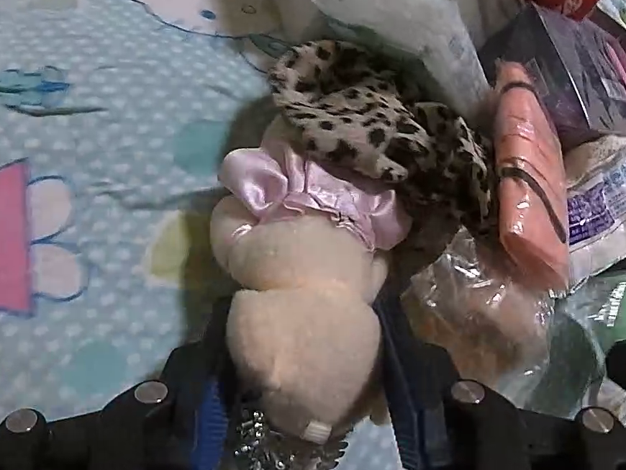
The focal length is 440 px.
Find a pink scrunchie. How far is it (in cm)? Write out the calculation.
Pixel: (278, 183)
Opposite edges: (224, 159), (401, 239)
Span in the image = sqrt((401 - 224)**2 + (239 - 159)**2) = 194 px
Real span ~ 5.5 cm
Depth = focal length * real span / span in the image = 440 * 5.5 / 194 = 12.5 cm
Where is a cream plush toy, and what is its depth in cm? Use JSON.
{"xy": [301, 232], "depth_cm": 11.1}
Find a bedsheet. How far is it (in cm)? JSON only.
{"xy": [10, 27], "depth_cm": 13.2}
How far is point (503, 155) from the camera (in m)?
0.136
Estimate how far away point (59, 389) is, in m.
0.097
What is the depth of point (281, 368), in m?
0.081
